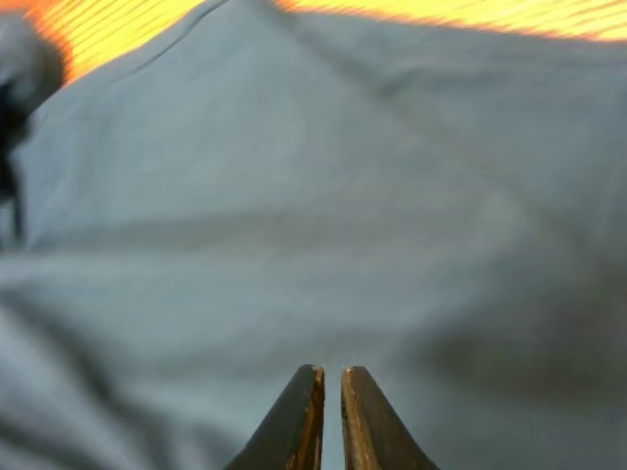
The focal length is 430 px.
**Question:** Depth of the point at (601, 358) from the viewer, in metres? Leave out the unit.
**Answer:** 0.140

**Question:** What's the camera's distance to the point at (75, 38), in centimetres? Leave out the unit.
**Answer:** 29.6

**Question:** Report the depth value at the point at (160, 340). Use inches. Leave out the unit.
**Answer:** 9.1

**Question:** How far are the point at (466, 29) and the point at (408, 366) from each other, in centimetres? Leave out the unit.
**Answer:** 14.1

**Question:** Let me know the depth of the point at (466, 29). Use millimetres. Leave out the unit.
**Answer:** 173

